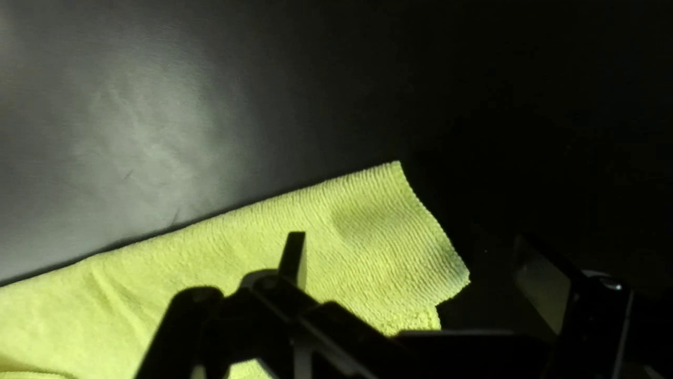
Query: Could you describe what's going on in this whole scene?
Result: A lime-yellow ribbed cloth lies on a dark surface, with a soft patch of light reflecting at the upper left. Black gripper parts show along the bottom edge, in front of the cloth and at the lower right. The rest of the view, especially the right side, is very dark.
Query: I'd like to know which is nearer the camera: pixel (12, 309) or pixel (9, 37).
Result: pixel (9, 37)
Query: what is distance of pixel (600, 204) to the camera
In millimetres, please. A rough figure will do. Number only.
Result: 161
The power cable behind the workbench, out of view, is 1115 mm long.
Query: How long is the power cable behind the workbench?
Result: The power cable behind the workbench is 1115 mm long.
Query: What's the depth of pixel (309, 142) in this frame? In millimetres, please. A rough figure will do. Number only.
Result: 180
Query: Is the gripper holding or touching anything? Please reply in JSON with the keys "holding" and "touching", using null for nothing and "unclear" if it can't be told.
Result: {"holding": null, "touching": "unclear"}
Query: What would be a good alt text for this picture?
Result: A bright yellow-green cloth on a dark surface, seen past the black parts of a gripper.
Query: How far is the cloth located at (368, 232) from where the picture was taken? In millimetres, please. A rough figure will do. Number only.
Result: 182
